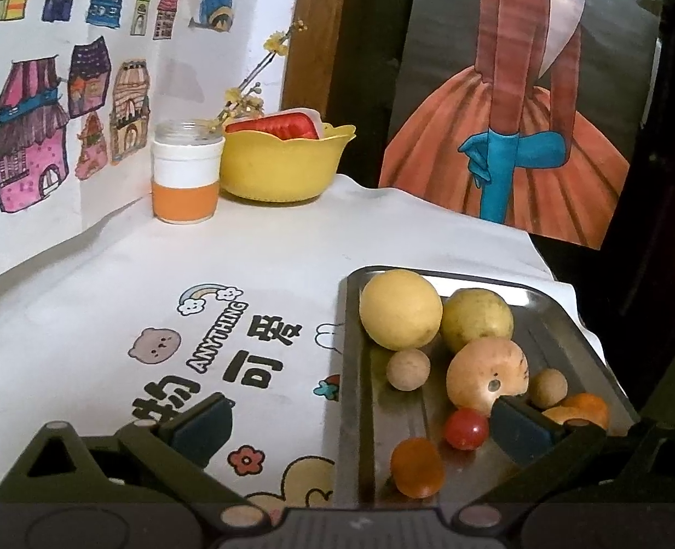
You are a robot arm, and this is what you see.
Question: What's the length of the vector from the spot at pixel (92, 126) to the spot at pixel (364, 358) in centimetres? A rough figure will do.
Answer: 29 cm

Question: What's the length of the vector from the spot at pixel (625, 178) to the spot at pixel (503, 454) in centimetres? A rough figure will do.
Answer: 91 cm

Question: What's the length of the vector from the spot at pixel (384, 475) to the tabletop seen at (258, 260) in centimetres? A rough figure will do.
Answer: 25 cm

